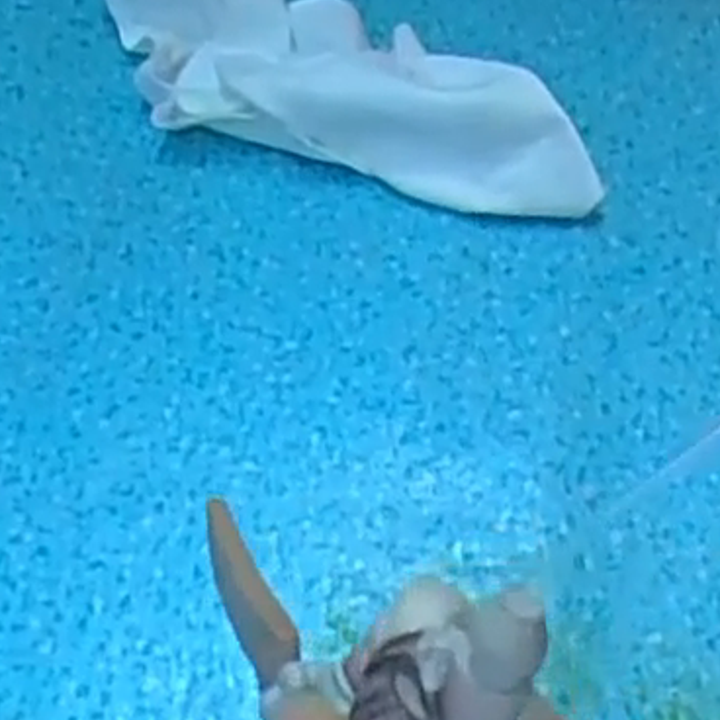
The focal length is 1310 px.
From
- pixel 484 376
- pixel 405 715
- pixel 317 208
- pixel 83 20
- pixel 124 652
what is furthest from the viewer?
pixel 83 20

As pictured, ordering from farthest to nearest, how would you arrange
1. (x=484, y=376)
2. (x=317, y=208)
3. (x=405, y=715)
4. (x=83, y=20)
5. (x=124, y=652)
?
1. (x=83, y=20)
2. (x=317, y=208)
3. (x=484, y=376)
4. (x=124, y=652)
5. (x=405, y=715)

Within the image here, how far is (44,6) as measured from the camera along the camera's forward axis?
35.8 cm

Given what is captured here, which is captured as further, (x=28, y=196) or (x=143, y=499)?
(x=28, y=196)

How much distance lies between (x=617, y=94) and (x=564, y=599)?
0.144 m

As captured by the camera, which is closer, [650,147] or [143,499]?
[143,499]

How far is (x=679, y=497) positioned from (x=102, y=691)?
113 millimetres

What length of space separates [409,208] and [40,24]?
124mm

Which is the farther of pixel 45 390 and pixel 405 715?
pixel 45 390

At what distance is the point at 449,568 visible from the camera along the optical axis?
0.818 feet

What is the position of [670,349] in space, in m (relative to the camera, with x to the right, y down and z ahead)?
(0.066, -0.002, 0.279)

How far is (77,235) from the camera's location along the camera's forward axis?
0.303 metres

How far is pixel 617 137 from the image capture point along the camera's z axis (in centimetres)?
32.1

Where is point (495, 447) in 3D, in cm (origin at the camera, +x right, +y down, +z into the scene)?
(2.7, 1.7, 26.5)

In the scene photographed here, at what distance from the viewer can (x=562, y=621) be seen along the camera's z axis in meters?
0.241

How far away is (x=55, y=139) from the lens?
1.064ft

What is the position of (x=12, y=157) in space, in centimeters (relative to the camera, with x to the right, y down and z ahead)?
(-8.5, -5.0, 32.1)

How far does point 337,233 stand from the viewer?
30.2 centimetres

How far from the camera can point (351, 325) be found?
0.938ft

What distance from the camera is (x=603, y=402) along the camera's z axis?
27.2 cm

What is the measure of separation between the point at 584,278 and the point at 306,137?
0.073 metres

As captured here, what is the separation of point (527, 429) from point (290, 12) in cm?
13.0

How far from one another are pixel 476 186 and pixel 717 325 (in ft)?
0.205
